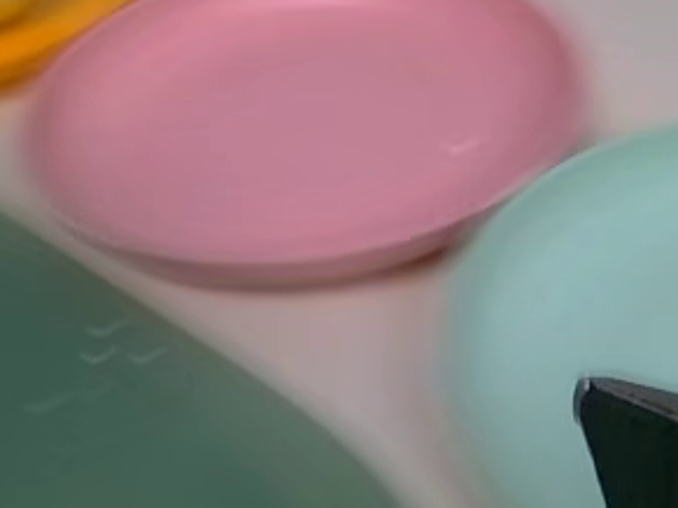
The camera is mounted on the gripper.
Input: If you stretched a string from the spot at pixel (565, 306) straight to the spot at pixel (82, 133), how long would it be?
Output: 19 cm
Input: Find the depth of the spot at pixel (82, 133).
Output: 35 cm
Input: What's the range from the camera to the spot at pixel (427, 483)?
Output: 22 cm
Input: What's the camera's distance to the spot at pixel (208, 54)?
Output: 38 cm
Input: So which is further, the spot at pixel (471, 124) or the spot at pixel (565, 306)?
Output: The spot at pixel (471, 124)
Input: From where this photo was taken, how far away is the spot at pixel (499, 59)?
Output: 34 cm
